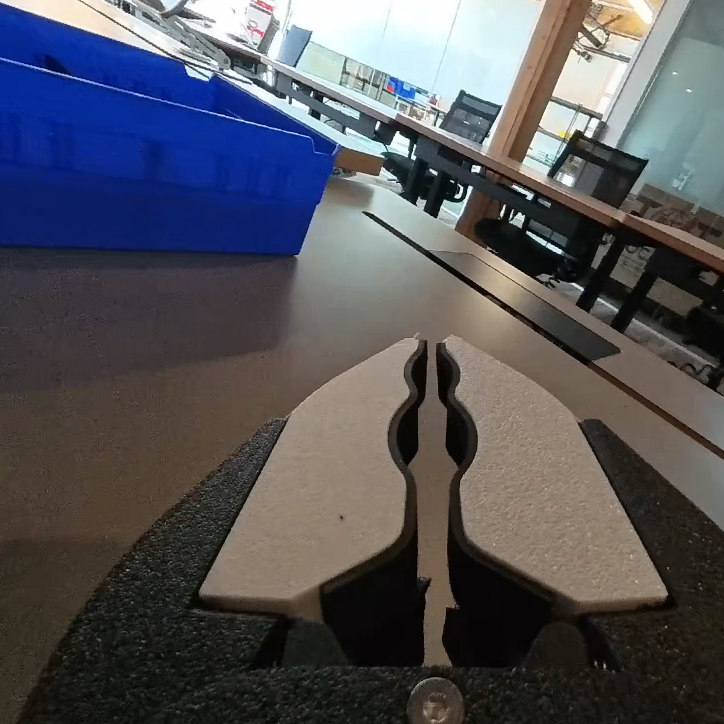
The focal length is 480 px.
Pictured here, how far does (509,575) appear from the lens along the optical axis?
62 mm

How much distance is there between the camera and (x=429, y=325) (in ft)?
1.350

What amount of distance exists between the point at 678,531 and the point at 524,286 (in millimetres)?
592

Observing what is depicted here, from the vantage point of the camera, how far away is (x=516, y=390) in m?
0.097

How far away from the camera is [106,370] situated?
0.816ft

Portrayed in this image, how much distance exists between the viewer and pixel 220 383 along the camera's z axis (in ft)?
0.865

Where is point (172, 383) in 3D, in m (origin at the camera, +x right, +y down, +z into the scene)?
(-0.091, 0.012, 0.254)

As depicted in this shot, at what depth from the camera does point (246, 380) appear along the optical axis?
272 mm

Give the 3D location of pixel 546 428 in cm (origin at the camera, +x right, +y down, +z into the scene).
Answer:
(3.6, 1.3, 8.6)

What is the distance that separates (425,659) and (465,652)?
1.7 cm

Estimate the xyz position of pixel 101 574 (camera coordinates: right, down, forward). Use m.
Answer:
(-0.081, 0.068, 0.164)

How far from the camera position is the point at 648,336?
129.97 inches

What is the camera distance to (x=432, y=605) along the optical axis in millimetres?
180

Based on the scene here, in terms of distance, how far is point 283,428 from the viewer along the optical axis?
0.312 ft
